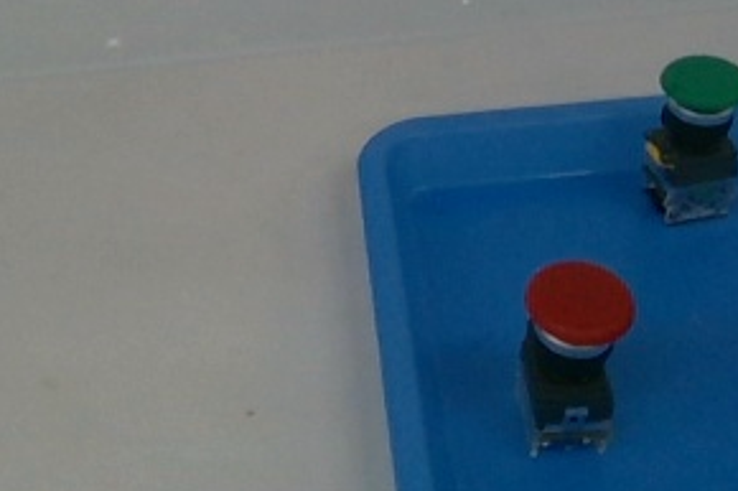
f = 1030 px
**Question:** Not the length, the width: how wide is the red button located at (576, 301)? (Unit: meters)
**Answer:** 0.036 m

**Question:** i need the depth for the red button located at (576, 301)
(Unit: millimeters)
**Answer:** 362 mm

